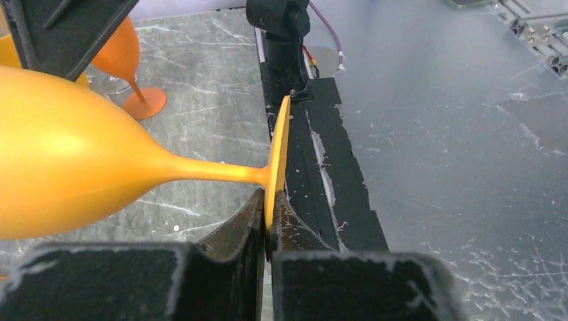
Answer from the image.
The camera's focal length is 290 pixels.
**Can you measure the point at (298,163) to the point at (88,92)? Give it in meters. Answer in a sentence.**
The real-world distance between the point at (298,163) and the point at (88,92) is approximately 0.301 meters.

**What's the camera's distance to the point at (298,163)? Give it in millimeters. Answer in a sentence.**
From where the picture was taken, the point at (298,163) is about 405 millimeters away.

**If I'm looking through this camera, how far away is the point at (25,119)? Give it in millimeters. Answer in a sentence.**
The camera is separated from the point at (25,119) by 106 millimeters.

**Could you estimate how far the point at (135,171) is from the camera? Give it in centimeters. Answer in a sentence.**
The camera sees the point at (135,171) at a depth of 12.3 centimeters.

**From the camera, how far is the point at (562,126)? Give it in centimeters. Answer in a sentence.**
From the lens, the point at (562,126) is about 42.5 centimeters away.

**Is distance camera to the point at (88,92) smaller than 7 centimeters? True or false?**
False.

